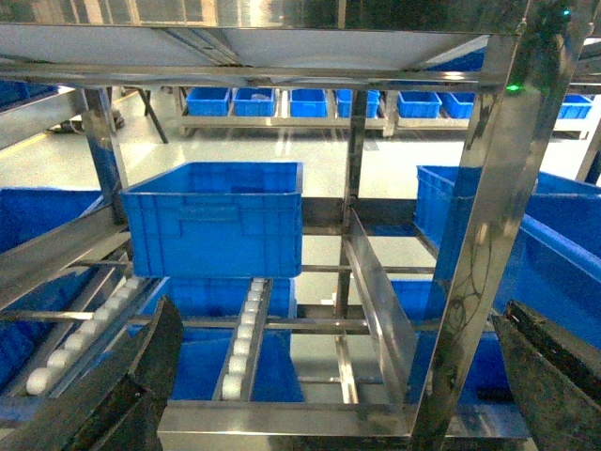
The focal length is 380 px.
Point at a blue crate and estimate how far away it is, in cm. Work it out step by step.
Position in the image: (208, 220)
Edges: (129, 220), (301, 220)
Span in pixels = 301 - 129 = 172 px
True span: about 30.7 cm
Depth = focal length * true span / span in pixels = 380 * 30.7 / 172 = 67.8 cm
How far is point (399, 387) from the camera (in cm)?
48.9
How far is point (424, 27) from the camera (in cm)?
20.7
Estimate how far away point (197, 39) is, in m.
0.280
